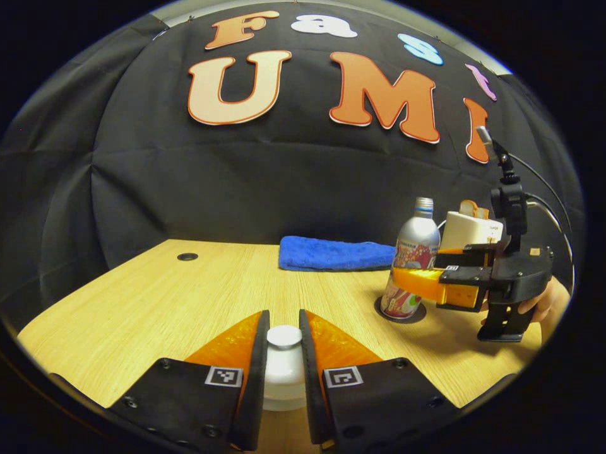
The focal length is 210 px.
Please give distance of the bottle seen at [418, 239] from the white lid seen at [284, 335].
About 22.0 centimeters.
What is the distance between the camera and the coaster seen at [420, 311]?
About 28.7 centimeters.
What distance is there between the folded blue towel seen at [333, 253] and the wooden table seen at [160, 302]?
About 41.1 centimeters.
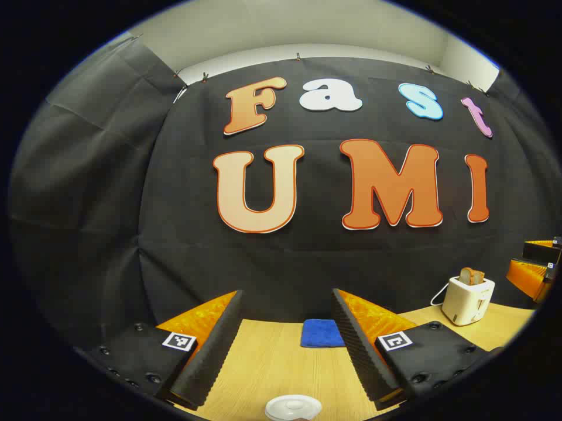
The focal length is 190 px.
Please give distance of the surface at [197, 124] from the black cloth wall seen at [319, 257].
About 72.5 centimeters.
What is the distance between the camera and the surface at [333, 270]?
About 54.7 centimeters.
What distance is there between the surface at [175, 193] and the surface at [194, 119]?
About 35.5 centimeters.
